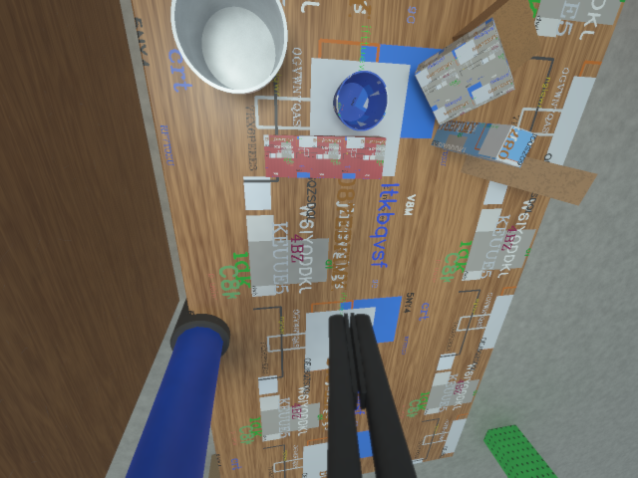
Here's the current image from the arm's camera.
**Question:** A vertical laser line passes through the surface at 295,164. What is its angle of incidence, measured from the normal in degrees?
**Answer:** 9°

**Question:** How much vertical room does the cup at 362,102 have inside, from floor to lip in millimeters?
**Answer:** 46 millimetres

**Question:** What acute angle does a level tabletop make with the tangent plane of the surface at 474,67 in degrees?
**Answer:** 39°

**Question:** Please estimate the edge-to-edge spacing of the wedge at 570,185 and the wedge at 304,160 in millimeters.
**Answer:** 136 millimetres

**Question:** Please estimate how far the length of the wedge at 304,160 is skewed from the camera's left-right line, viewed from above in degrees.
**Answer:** 1°

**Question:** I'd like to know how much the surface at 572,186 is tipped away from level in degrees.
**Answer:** 42°

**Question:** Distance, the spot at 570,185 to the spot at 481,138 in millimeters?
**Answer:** 163 millimetres

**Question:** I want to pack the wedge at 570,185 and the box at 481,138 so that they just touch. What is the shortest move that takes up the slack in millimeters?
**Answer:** 29 millimetres

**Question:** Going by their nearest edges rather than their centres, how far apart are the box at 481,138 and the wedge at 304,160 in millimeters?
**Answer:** 79 millimetres

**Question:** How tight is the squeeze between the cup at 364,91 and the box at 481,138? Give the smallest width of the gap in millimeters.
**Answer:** 102 millimetres

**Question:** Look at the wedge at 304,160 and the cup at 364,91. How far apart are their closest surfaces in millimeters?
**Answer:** 14 millimetres

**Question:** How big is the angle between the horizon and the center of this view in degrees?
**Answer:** 63°

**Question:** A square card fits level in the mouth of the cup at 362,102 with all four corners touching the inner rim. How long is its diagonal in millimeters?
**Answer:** 58 millimetres

